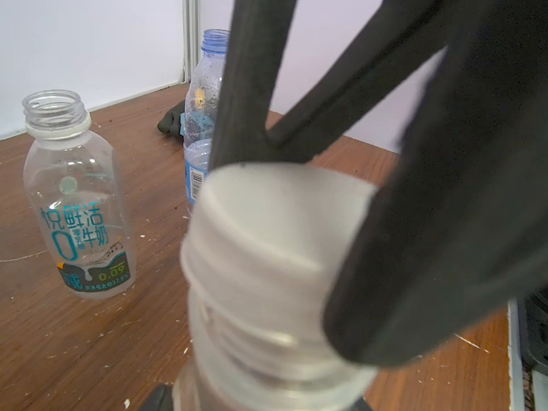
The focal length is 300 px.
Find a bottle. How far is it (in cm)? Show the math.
Pixel: (73, 183)
Edges: (50, 90), (100, 298)
Span in pixels = √((100 − 50)² + (298 − 90)²) = 214 px
Real span ≈ 16.4 cm
Depth = focal length × real span / span in pixels = 300 × 16.4 / 214 = 23.0 cm
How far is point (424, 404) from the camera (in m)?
0.243
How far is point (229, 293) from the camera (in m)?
0.049
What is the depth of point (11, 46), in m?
0.462
